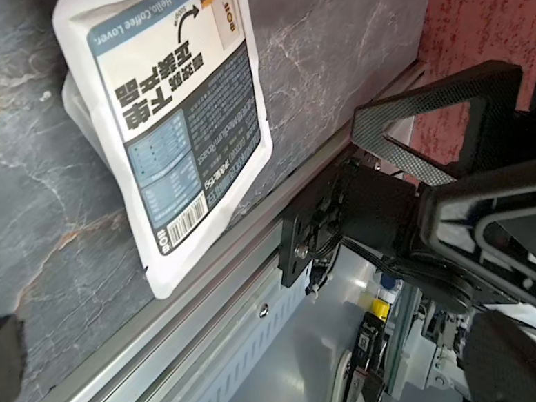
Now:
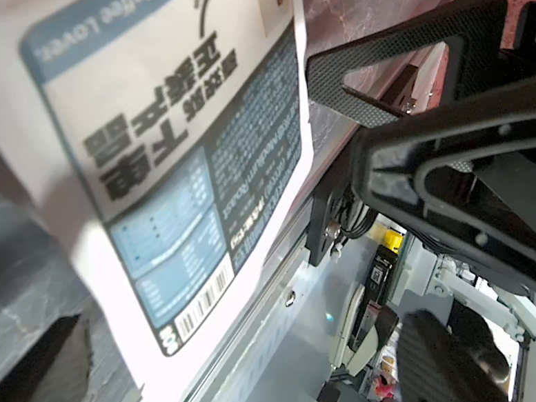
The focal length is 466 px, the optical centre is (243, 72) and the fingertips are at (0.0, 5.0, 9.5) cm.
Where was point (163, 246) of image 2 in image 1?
[158, 168]
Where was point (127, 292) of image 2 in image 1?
[136, 194]
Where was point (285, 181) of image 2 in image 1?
[246, 156]
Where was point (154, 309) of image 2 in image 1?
[153, 213]
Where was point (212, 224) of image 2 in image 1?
[190, 165]
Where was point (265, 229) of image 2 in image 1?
[230, 187]
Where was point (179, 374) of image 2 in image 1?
[174, 272]
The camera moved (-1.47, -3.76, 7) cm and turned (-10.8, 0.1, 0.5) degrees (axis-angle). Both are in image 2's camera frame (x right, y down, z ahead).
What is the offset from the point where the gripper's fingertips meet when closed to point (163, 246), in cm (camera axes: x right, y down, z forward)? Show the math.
Same point in image 1: (158, 168)
Lens distortion: small
Without the rotation = (158, 168) rotated by (10.8, -0.1, -0.5) degrees = (159, 80)
Shift in y = 80 - 246 = -166 px
Pixels from centre = 80 - 72 = 8 px
Depth = (focal length · move down - pixels from centre · move ahead) / shift = (466 · (-3.76) - 8 · 7) / (-166) = (-1752.16 - 56) / (-166) = -1808.16 / (-166) = 10.9 cm
Right of the camera ≈ -1.9 cm
Down from the camera ≈ 3.8 cm
From the fingertips = (right, down, depth) - fingertips = (-1.9, 3.8, 10.9) - (0.0, 5.0, 9.5) = (-1.9, -1.2, 1.4) cm
Between the fingers? no
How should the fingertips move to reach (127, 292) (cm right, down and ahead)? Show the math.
Same point in image 1: (136, 194)
Lens distortion: small
Without the rotation = (136, 194) rotated by (10.8, -0.1, -0.5) degrees = (139, 104)
Shift in y = 104 - 292 = -188 px
Pixels from centre = 104 - 72 = 32 px
Depth = (focal length · move down - pixels from centre · move ahead) / shift = (466 · (-3.76) - 32 · 7) / (-188) = (-1752.16 - 224) / (-188) = -1976.16 / (-188) = 10.5 cm
Right of the camera ≈ -2.6 cm
Down from the camera ≈ 4.7 cm
From the fingertips = (right, down, depth) - fingertips = (-2.6, 4.7, 10.5) - (0.0, 5.0, 9.5) = (-2.6, -0.3, 1.0) cm
Between the fingers? maybe
